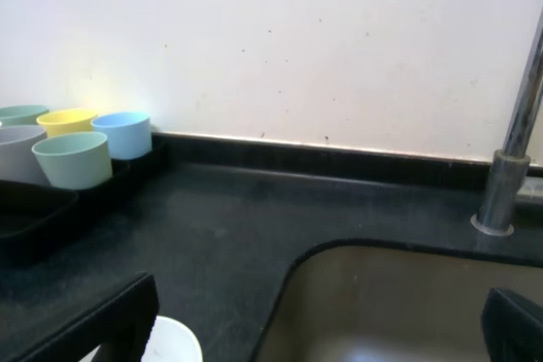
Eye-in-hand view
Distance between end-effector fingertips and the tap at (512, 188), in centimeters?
36 cm
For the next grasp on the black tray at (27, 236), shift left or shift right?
Left
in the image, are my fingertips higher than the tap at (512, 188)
No
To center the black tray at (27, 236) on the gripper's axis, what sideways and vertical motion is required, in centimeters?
Left by 29 cm / down by 13 cm
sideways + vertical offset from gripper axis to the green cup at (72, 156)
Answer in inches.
Left by 11 in / down by 3 in
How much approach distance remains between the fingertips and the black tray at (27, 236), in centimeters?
19 cm
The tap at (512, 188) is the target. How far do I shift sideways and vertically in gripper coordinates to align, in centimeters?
Right by 21 cm / down by 12 cm
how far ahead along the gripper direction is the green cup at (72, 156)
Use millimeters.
275 mm
